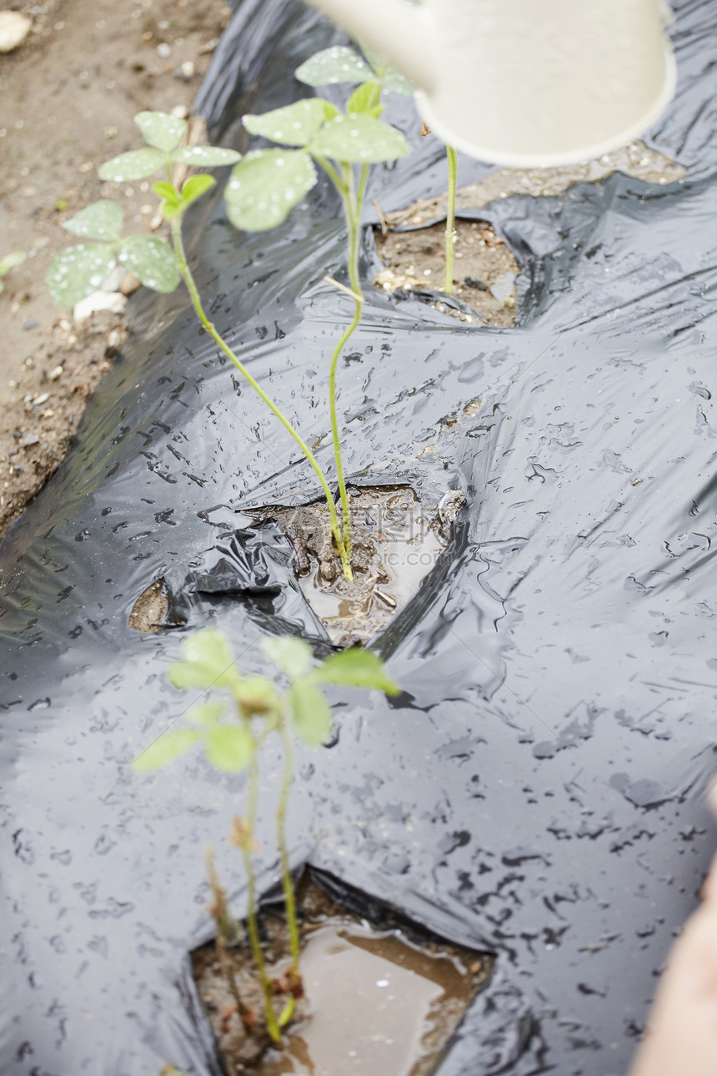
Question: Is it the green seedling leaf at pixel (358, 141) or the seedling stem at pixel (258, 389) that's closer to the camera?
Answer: green seedling leaf

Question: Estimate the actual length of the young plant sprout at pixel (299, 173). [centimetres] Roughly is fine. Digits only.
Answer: 20

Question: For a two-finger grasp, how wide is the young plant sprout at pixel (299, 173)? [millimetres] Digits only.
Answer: 72

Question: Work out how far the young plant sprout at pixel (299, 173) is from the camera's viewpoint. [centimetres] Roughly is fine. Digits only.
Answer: 35

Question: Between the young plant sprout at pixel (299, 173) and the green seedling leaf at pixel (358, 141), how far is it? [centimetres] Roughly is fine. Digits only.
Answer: 3

